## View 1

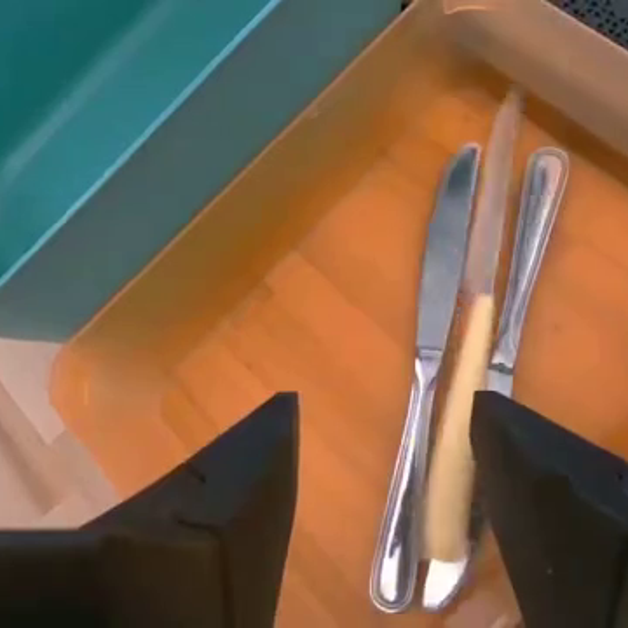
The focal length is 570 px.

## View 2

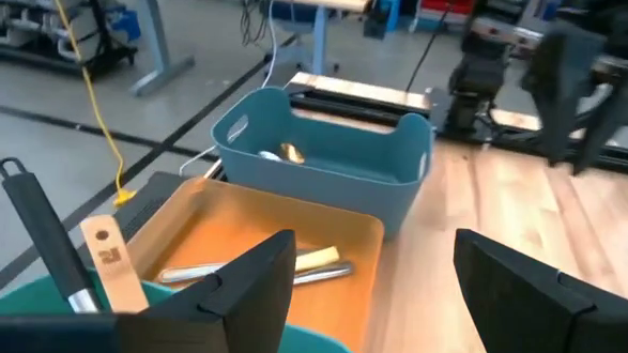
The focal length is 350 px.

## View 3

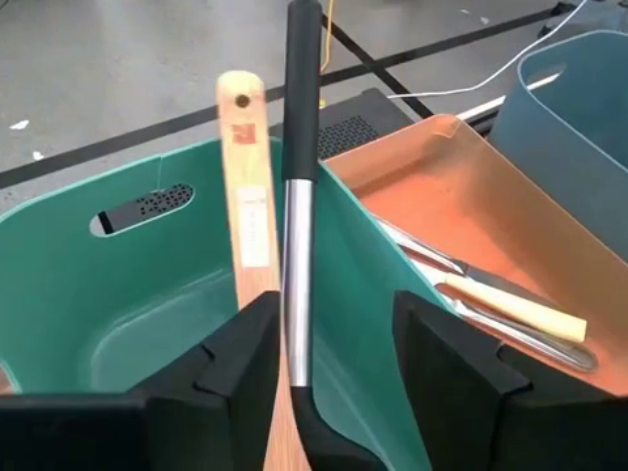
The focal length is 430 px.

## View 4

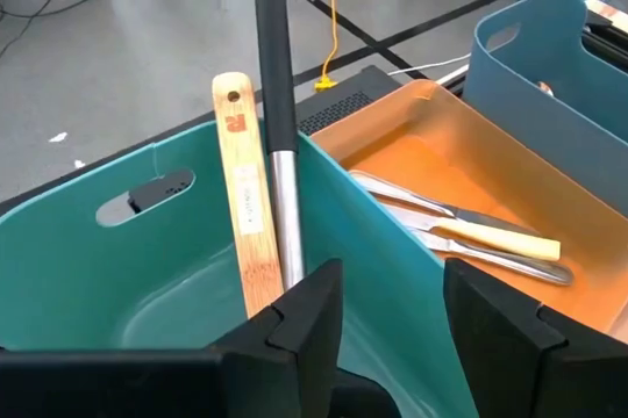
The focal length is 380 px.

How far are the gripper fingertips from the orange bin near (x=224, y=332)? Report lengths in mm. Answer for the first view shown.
I estimate 189 mm.
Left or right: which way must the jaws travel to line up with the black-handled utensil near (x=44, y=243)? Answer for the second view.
Left.
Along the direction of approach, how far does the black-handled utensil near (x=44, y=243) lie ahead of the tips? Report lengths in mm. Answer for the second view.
Roughly 126 mm ahead of the tips.
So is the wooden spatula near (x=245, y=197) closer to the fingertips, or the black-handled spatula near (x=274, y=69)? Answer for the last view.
The wooden spatula — that one's closer.
